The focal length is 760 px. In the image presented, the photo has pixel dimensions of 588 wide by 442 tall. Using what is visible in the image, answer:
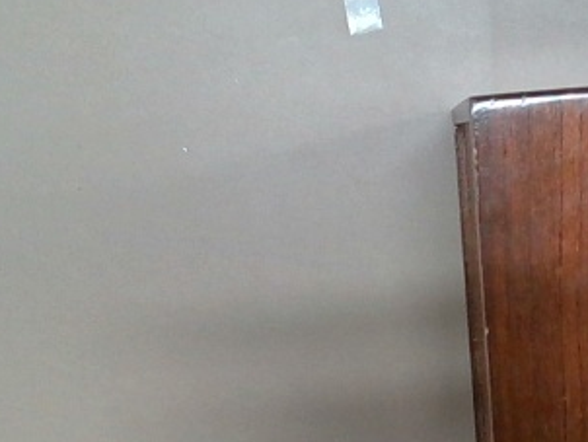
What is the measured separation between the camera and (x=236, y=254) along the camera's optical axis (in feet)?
1.933

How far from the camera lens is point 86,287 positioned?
2.002ft

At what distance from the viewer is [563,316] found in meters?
0.354

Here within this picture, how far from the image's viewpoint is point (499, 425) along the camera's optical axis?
14.34 inches

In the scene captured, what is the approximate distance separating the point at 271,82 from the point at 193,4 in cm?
7.8

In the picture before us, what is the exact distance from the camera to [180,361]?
1.988 ft

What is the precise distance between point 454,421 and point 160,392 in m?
0.235

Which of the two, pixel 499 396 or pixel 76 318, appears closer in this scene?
pixel 499 396

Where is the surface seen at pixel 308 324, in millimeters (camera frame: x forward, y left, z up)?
(587, -12, -81)

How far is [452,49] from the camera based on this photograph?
548 mm

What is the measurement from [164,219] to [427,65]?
229 millimetres

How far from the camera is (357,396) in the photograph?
588 mm

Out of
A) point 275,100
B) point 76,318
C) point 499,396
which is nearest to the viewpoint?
point 499,396

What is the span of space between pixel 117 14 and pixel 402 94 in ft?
0.703

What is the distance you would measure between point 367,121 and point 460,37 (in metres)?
0.091

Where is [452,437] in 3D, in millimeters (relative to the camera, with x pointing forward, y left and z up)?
(580, -126, -172)

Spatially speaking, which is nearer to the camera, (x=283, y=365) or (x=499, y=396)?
(x=499, y=396)

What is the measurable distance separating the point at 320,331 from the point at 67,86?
0.262 meters

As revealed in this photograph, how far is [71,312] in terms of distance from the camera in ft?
2.016

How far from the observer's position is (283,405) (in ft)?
1.961

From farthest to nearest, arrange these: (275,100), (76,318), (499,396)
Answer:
(76,318) → (275,100) → (499,396)

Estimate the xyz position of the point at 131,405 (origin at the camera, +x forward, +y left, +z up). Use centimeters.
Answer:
(61.6, 12.8, -14.9)
